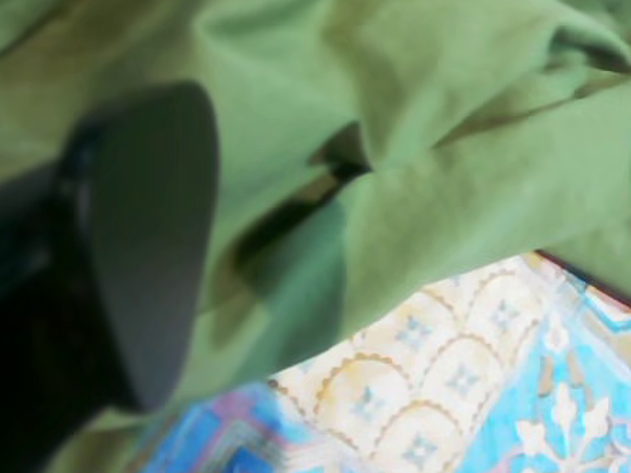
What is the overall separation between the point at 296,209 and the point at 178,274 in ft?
0.431

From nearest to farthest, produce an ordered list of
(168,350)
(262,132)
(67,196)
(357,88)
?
1. (67,196)
2. (168,350)
3. (262,132)
4. (357,88)

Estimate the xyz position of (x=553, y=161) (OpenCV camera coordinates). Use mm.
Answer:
(86, -27, 267)

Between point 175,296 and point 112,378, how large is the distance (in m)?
0.015

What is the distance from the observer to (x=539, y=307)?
29.1cm

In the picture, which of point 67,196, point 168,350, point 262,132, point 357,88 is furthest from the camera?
point 357,88

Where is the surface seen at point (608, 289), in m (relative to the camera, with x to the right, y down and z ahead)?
(0.118, 0.021, 0.297)

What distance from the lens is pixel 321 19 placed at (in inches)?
9.18

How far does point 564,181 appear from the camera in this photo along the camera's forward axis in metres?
0.271

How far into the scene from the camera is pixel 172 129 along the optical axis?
101mm

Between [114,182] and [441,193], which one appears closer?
[114,182]

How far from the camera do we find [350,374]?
26.6 centimetres

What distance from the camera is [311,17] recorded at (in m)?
0.229

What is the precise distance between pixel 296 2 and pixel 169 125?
0.127 meters

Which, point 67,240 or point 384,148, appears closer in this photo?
point 67,240

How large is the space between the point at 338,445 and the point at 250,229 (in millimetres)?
88

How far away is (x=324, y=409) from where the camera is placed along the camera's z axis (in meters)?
0.263

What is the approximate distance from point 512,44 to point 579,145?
0.047m

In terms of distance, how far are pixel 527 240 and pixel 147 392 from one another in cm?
20.1

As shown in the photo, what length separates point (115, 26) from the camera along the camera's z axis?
19.8cm

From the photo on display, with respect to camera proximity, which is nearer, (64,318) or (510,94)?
(64,318)

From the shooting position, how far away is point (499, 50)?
0.251 meters

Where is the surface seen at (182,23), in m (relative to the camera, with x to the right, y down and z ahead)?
(-0.031, -0.051, 0.189)
